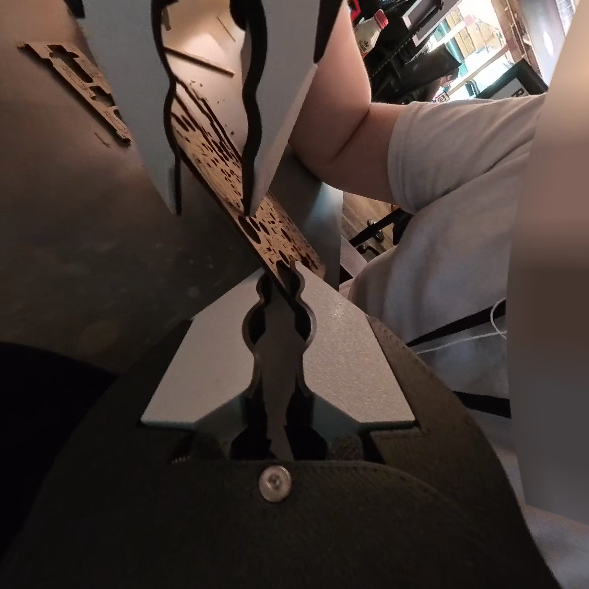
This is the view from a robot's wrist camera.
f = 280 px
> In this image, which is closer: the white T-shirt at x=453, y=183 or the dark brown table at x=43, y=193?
Pretty sure it's the dark brown table.
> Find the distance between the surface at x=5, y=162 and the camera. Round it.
Close to 12 centimetres.
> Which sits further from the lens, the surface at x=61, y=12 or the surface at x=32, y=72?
The surface at x=61, y=12 is the farther one.
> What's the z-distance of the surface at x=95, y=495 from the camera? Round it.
Close to 5 centimetres.
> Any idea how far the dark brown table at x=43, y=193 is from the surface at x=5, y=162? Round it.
It comes to 2 centimetres.
